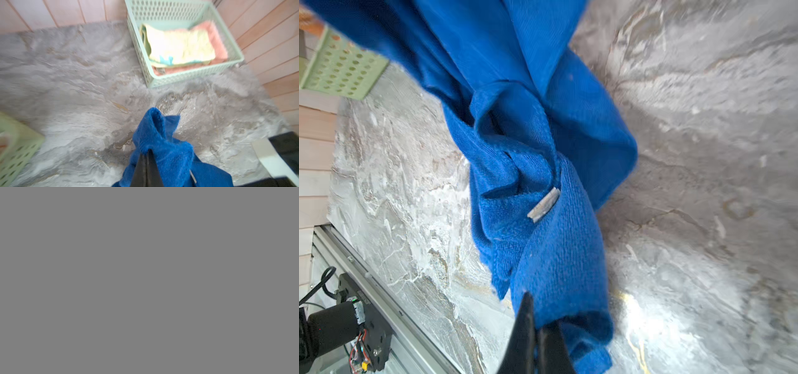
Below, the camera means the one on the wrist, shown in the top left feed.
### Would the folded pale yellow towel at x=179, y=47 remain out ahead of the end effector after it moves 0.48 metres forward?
nope

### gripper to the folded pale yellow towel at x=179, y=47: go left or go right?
Right!

